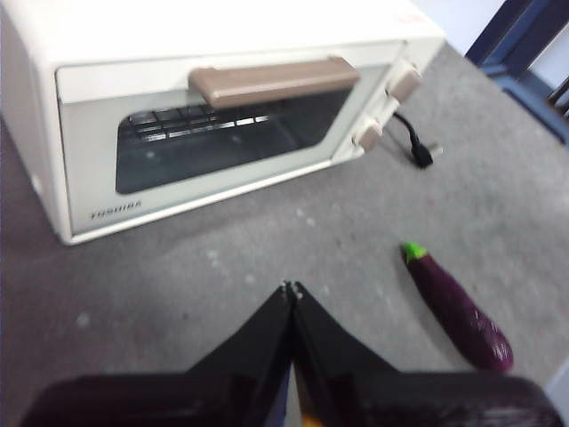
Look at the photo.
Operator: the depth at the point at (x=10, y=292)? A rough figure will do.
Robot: 32 centimetres.
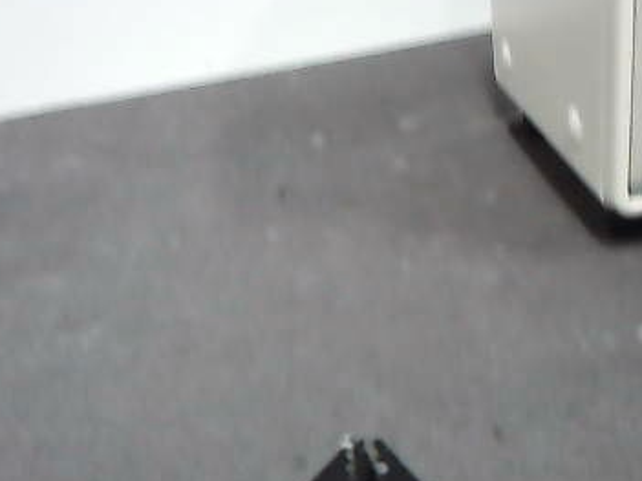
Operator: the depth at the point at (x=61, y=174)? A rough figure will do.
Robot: 61 centimetres.
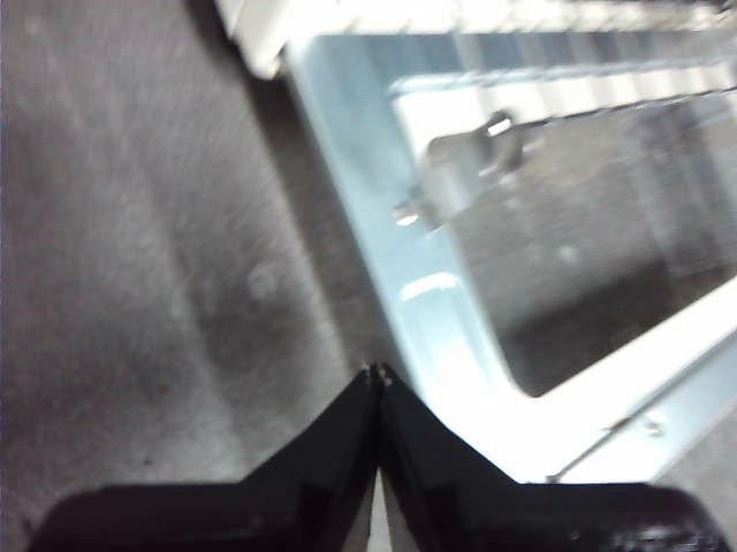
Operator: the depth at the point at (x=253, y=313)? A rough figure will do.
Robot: 17 centimetres.
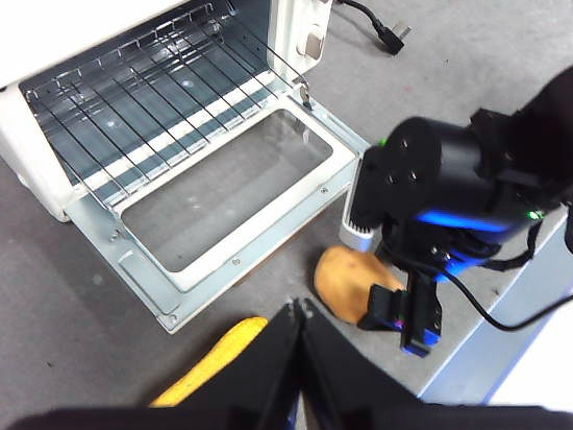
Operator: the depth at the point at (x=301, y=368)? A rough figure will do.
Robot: 11 centimetres.
